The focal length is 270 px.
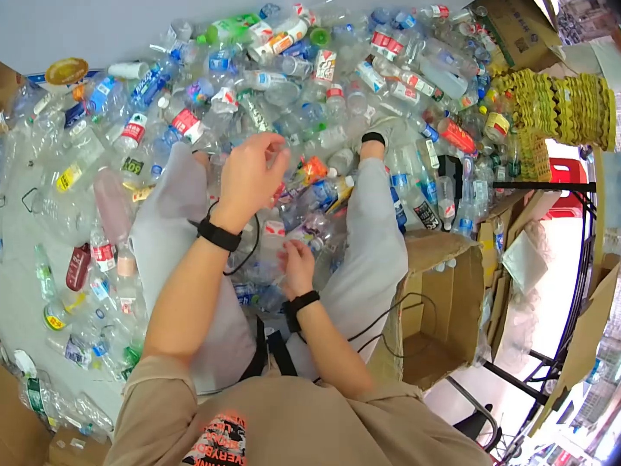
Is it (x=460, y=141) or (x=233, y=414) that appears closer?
(x=233, y=414)

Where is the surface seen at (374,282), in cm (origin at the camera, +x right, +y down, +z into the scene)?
(14.8, 11.1, 58.5)

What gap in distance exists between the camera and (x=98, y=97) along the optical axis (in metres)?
0.56

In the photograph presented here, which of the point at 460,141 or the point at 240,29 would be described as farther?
the point at 460,141

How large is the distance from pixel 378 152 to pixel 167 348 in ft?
2.64

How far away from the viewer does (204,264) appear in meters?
0.32

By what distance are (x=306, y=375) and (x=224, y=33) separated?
0.87 metres

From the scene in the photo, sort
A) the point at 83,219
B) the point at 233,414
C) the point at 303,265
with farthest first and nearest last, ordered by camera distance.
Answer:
the point at 83,219 → the point at 303,265 → the point at 233,414

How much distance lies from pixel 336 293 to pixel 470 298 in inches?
23.19

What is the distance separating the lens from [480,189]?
1.01 meters

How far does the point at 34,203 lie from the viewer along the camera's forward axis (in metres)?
0.54

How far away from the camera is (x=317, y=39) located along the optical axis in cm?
66.9

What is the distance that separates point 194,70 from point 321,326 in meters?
0.76

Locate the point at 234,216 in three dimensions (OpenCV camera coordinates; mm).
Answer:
(-98, -22, 334)

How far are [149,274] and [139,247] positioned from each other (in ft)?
0.14

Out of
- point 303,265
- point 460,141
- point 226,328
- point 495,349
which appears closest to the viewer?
point 226,328

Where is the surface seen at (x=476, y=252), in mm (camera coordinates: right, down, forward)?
(564, 67, 764)

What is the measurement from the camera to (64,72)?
451 millimetres

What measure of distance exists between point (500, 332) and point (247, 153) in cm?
156.8

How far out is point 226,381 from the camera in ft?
1.33

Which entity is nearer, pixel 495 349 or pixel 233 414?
pixel 233 414

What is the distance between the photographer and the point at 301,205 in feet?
2.62

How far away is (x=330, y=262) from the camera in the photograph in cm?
91.7
